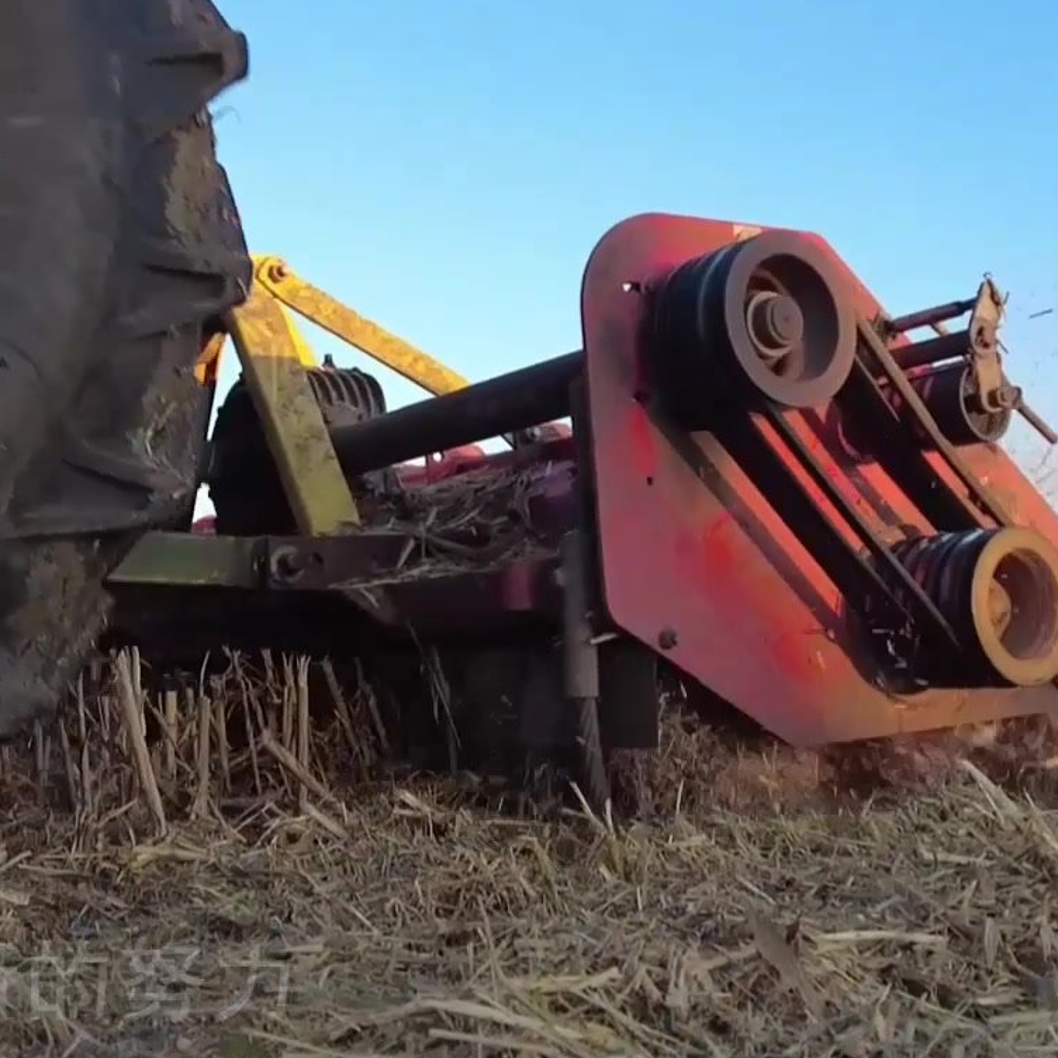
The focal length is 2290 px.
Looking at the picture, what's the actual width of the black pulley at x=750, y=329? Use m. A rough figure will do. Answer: About 0.3 m
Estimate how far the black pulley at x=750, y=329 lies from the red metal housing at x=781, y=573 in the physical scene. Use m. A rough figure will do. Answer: About 0.3 m
